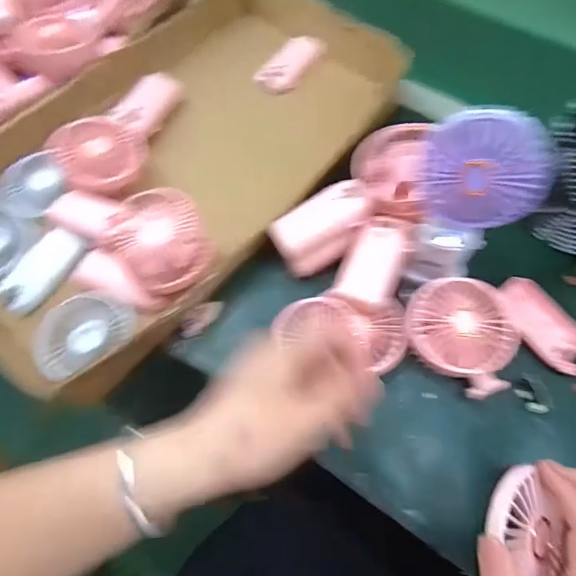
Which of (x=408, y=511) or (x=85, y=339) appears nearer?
(x=408, y=511)

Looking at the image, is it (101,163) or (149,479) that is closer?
(149,479)

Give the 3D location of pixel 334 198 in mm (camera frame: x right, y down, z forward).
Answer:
(45, -87, 424)

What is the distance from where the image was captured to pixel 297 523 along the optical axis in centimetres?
50.3

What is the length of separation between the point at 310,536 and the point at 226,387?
315 mm

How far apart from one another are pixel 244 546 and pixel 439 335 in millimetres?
317

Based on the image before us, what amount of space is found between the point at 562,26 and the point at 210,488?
0.921 m

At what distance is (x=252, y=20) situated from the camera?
57.7 centimetres

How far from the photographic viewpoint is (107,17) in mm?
561

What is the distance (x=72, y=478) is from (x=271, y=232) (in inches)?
10.24

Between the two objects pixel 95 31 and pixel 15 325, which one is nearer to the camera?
pixel 15 325

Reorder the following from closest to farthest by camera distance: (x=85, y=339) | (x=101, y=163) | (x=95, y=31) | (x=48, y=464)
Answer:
(x=48, y=464) → (x=85, y=339) → (x=101, y=163) → (x=95, y=31)

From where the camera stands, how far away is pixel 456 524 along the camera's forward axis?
36.5cm

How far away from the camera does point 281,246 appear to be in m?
0.427

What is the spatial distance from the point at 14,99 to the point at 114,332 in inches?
11.87

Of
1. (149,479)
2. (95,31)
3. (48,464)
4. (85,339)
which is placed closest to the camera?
(149,479)

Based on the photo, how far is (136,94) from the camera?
0.519 m

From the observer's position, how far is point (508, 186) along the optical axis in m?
0.320

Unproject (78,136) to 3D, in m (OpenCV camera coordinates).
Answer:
(-0.226, -0.163, 0.474)

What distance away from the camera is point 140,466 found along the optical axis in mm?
259

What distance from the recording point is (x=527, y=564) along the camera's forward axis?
28.7 centimetres

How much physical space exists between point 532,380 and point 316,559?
0.304 meters

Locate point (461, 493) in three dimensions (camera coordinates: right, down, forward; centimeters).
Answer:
(14.8, 17.5, 37.6)
